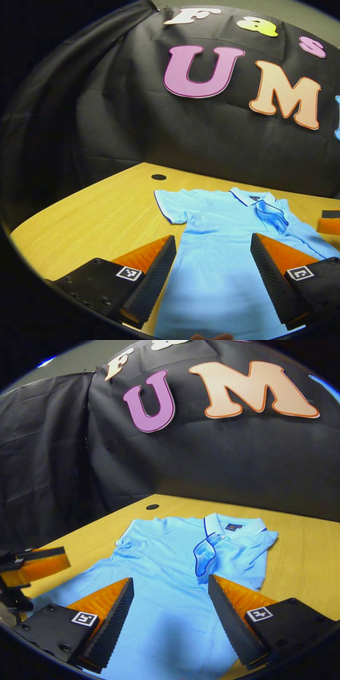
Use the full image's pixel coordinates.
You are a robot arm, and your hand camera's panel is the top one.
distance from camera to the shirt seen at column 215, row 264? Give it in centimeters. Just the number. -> 17.3
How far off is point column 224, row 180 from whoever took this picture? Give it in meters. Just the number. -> 0.548
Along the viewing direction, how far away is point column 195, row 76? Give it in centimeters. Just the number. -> 46.9
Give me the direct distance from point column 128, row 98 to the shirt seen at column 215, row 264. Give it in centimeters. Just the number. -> 69.0
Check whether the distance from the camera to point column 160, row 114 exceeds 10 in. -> Yes
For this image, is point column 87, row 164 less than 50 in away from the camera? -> Yes
